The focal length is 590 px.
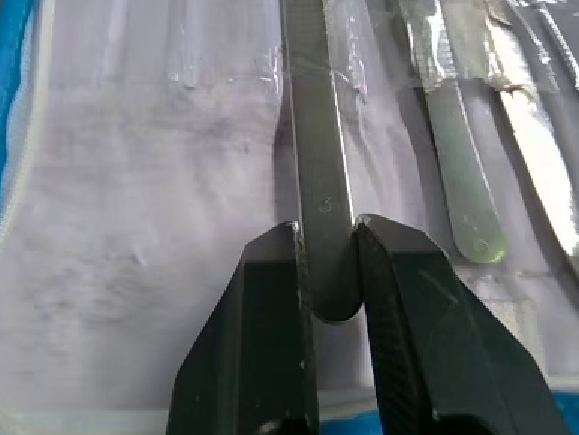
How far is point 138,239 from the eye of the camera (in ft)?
0.360

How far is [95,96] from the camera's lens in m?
0.123

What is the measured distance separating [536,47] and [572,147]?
0.089 feet

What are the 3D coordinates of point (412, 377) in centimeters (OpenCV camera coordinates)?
(1.3, 1.7, 6.4)

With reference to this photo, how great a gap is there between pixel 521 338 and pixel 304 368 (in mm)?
59

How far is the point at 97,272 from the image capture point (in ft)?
0.349

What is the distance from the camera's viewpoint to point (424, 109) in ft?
0.410

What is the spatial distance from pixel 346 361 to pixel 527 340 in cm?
3.5

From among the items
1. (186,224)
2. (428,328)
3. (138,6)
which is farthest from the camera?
(138,6)

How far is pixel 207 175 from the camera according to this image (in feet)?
0.381

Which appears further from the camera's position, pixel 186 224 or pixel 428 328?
pixel 186 224

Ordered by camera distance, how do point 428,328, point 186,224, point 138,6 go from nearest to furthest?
point 428,328 → point 186,224 → point 138,6

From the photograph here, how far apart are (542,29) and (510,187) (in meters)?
0.045

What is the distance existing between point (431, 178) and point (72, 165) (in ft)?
0.235

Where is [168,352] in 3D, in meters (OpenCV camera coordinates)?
(-0.020, 0.022, 0.100)

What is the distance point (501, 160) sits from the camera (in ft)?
0.400

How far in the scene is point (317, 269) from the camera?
3.89 inches

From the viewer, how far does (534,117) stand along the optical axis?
0.409ft

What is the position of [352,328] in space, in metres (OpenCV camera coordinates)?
(0.010, 0.018, 0.098)

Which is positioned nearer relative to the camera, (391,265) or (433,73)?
(391,265)

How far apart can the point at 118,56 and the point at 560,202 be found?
0.319 feet

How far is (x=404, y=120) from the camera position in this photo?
0.407 feet

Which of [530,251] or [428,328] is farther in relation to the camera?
[530,251]
